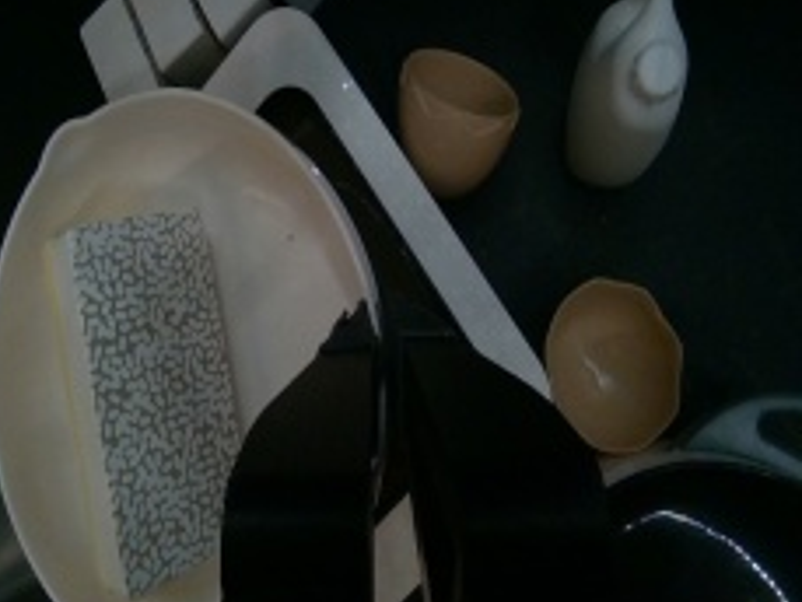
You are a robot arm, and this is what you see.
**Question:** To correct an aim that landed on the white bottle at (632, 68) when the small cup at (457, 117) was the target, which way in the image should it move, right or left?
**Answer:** left

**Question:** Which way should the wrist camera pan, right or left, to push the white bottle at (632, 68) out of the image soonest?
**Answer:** left

